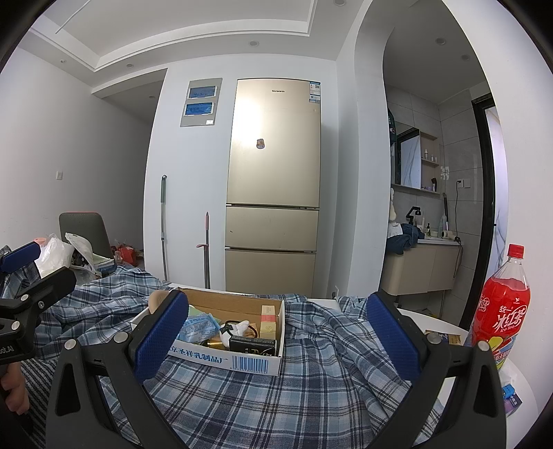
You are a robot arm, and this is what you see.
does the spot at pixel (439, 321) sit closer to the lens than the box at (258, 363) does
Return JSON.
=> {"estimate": false}
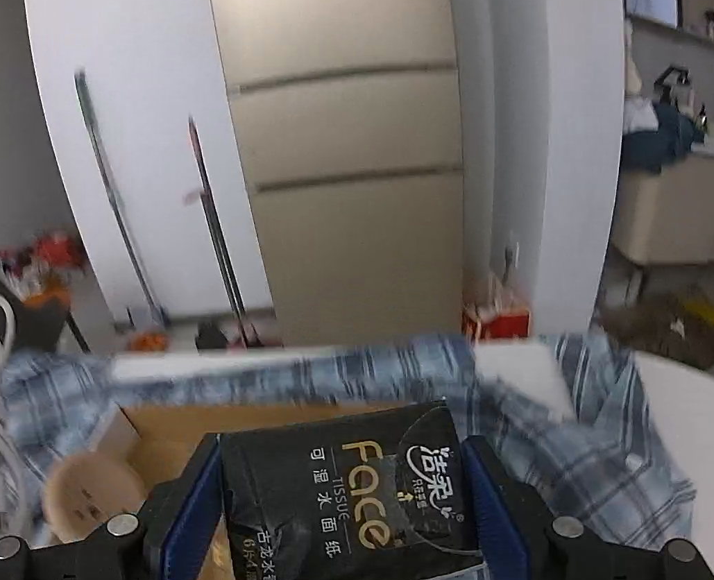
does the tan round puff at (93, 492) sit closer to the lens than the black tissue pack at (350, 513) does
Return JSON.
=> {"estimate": false}
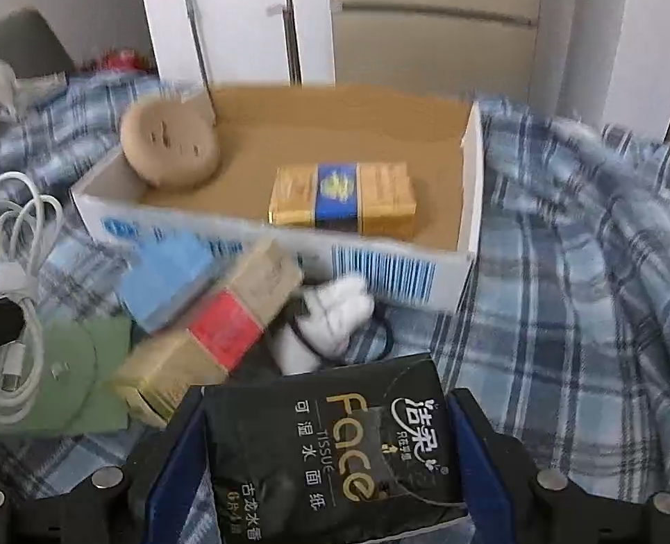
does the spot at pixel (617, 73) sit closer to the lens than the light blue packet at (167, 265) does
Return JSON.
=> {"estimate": false}
